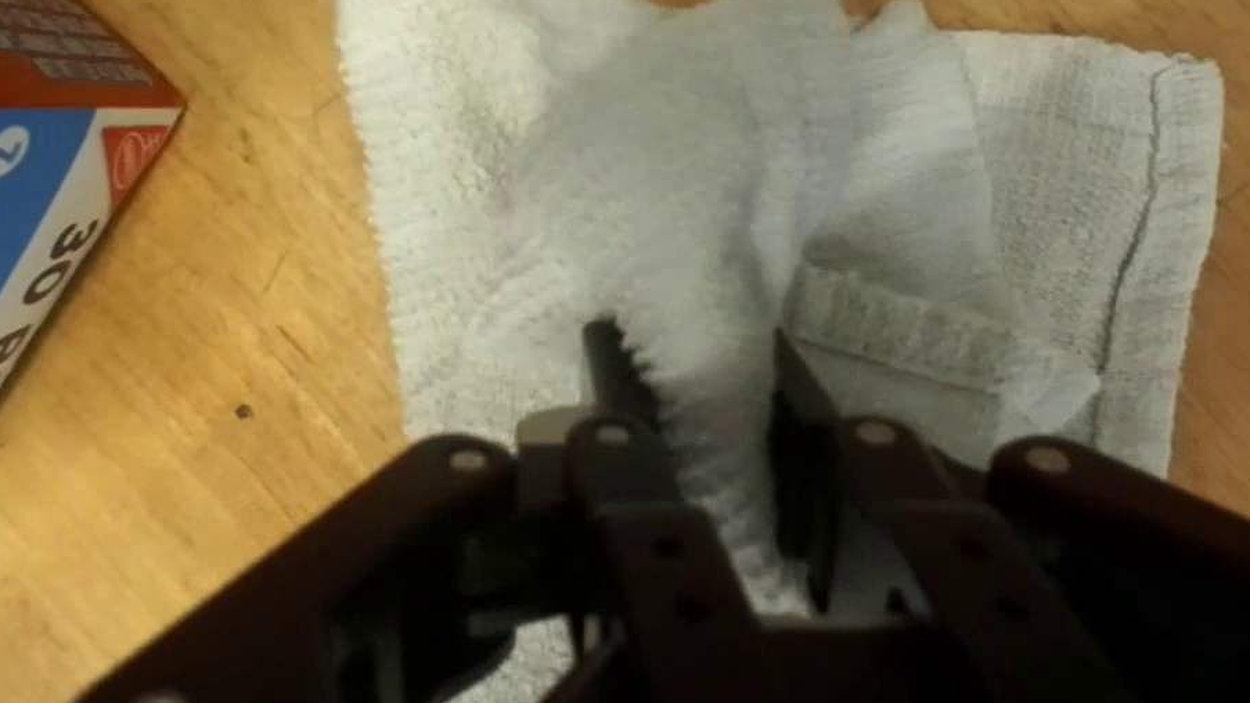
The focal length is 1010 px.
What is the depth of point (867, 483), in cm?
11.6
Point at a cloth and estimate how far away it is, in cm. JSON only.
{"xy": [713, 172], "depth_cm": 16.3}
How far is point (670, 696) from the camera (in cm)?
7.5
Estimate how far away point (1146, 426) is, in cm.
20.7
